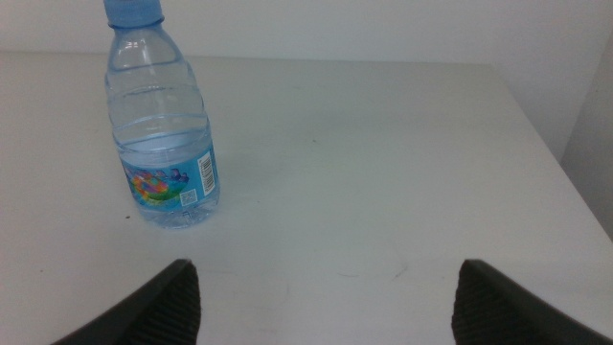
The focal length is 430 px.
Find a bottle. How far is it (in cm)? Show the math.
Position in the image: (158, 116)
Edges: (111, 120), (203, 101)
Apparent span = √((203 - 111)² + (120 - 101)²) = 94 px
Actual span ≈ 6.1 cm
Depth = focal length · actual span / apparent span = 430 · 6.1 / 94 = 27.9 cm
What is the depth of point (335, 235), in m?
0.333
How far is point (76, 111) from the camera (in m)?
0.490
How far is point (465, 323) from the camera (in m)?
0.111
